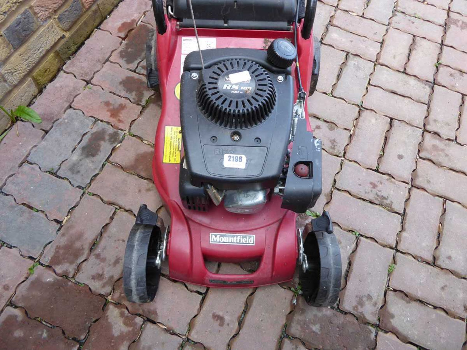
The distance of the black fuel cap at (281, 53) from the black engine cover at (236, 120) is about 0.17 meters.
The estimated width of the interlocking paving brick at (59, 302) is 0.12 meters.
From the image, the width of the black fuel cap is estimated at 0.06 meters.
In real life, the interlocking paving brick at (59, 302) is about 0.21 meters long.
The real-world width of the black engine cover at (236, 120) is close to 0.28 meters.
